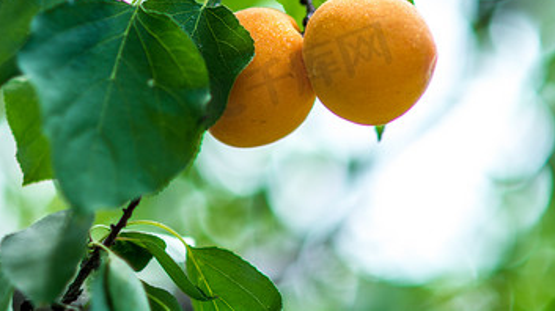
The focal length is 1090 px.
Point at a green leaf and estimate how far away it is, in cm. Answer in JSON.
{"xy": [115, 98], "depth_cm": 33.4}
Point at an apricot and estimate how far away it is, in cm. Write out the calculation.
Position in the image: (268, 84)
Opposite edges: (252, 146), (283, 13)
Apparent size = √((283 - 252)² + (146 - 13)²) = 137 px
Physical size ≈ 4.8 cm
Depth = focal length · physical size / apparent size = 1090 · 4.8 / 137 = 38.2 cm
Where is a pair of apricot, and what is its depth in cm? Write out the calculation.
Position in the image: (329, 66)
Opposite edges: (211, 128), (430, 32)
Apparent size = √((430 - 211)² + (128 - 32)²) = 239 px
Physical size ≈ 8.3 cm
Depth = focal length · physical size / apparent size = 1090 · 8.3 / 239 = 37.9 cm
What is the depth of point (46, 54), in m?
0.331
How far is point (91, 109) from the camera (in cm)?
32.9
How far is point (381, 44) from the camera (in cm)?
37.3
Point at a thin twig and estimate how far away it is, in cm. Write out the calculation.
Position in the image: (96, 255)
Opposite edges: (58, 308), (137, 198)
Apparent size = √((137 - 58)² + (308 - 198)²) = 135 px
Physical size ≈ 4.6 cm
Depth = focal length · physical size / apparent size = 1090 · 4.6 / 135 = 37.1 cm
